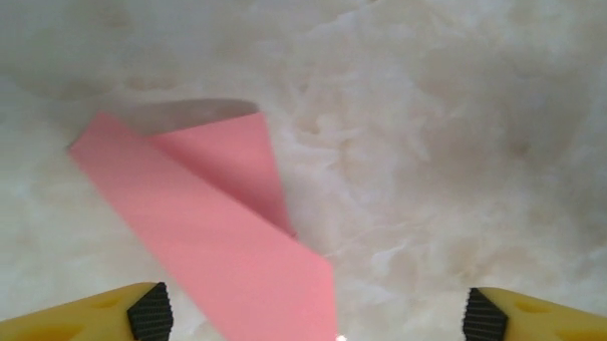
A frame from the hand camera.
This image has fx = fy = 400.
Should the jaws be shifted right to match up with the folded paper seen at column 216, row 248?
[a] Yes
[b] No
b
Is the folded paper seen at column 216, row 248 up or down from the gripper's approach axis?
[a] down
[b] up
a
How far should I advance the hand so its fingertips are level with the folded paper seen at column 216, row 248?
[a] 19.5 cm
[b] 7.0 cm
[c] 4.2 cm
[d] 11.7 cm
b
